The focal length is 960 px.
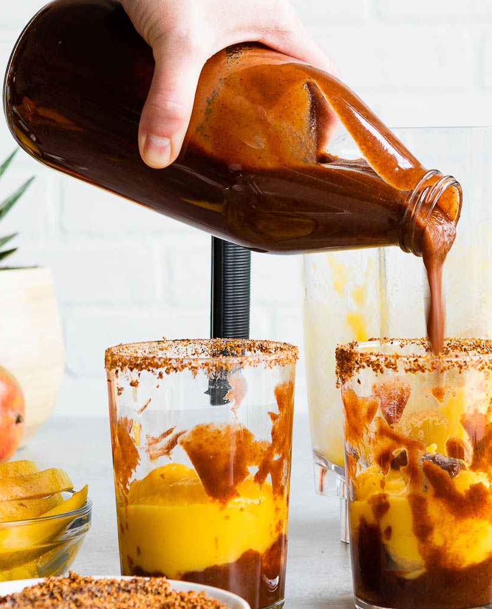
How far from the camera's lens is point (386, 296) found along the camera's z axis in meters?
0.67

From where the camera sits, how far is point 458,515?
0.52 meters

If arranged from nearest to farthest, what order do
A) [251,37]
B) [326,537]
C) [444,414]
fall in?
[444,414], [251,37], [326,537]

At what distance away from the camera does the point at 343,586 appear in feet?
1.99

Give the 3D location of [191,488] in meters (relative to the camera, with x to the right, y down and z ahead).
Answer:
(-0.03, 0.10, 0.53)

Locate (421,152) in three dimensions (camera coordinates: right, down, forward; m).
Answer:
(0.12, -0.10, 0.63)

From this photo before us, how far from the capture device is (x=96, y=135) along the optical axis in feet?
1.92

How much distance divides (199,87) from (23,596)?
0.97 ft

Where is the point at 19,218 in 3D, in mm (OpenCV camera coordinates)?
(-378, -144, 1621)

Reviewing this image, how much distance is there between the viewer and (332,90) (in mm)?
578

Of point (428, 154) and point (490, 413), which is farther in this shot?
point (428, 154)

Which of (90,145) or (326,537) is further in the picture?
(326,537)

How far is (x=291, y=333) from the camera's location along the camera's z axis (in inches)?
64.8

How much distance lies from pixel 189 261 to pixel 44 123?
103 cm

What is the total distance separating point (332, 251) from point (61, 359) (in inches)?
21.7

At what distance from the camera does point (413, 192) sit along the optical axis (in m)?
0.54

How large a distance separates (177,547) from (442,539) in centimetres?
14

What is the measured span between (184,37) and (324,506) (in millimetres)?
424

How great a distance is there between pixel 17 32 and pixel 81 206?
304 mm

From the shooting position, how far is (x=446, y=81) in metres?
1.60

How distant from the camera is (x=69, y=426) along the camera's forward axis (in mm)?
1202

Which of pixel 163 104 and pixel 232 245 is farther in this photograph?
pixel 232 245

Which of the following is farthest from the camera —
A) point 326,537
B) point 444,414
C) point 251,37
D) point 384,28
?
point 384,28
